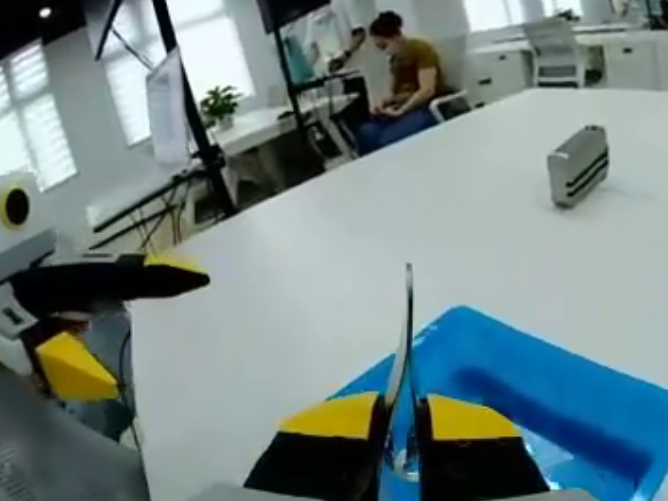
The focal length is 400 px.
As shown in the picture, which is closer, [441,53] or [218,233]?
[218,233]

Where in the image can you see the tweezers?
(405,345)

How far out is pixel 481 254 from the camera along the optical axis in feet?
1.262

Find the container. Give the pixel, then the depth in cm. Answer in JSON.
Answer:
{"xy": [581, 409], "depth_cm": 17.7}

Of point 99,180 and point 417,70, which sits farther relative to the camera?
point 99,180

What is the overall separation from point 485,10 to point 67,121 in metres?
5.262

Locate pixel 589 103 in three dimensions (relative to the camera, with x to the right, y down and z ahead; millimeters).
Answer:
(573, -326, 724)

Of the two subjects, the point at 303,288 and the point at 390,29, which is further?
the point at 390,29

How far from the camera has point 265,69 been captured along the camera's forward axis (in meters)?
4.054

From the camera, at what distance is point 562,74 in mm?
2224

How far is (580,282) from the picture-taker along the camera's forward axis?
0.293 m

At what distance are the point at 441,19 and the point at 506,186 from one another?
3524 mm

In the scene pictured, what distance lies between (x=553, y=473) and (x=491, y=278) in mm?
205

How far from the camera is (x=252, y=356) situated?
362mm

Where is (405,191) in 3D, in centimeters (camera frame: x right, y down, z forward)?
(10.9, -8.9, 59.9)

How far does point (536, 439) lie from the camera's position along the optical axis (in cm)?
19.2

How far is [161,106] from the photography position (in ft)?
2.694

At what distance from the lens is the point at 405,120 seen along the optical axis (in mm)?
1915

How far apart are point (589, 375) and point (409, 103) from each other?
1998mm
